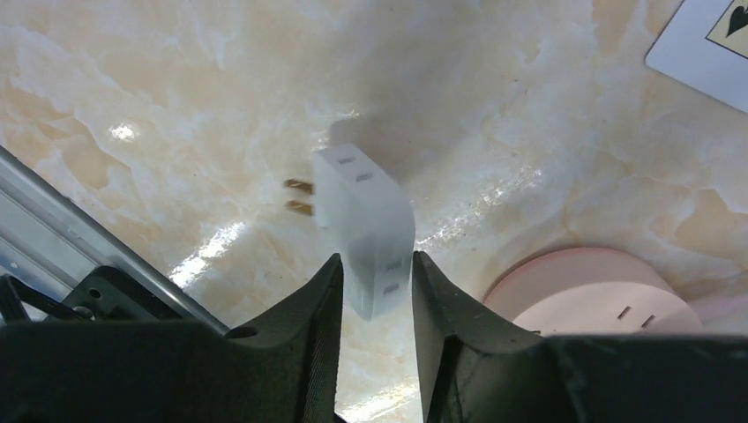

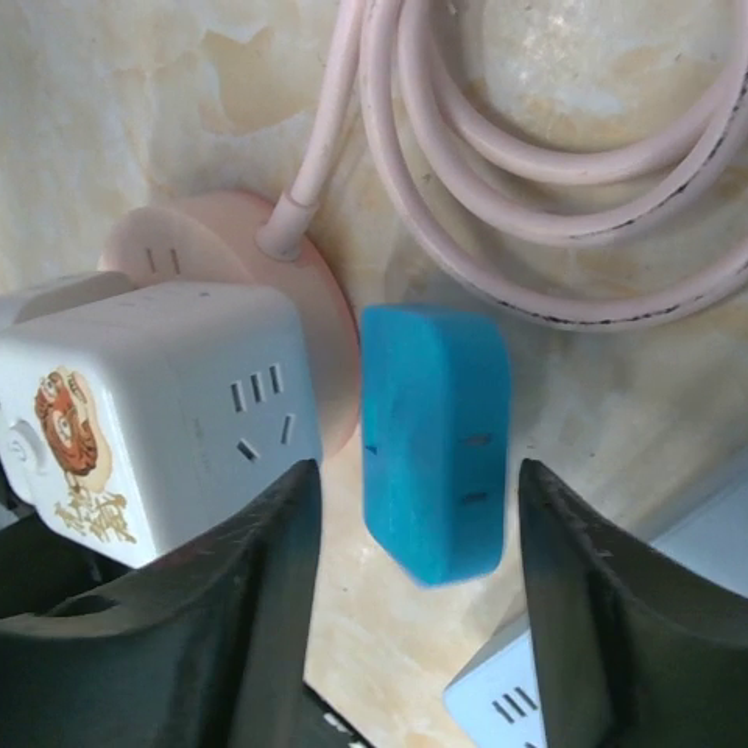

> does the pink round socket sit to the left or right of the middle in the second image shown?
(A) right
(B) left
(B)
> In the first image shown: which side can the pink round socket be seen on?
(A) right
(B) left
(A)
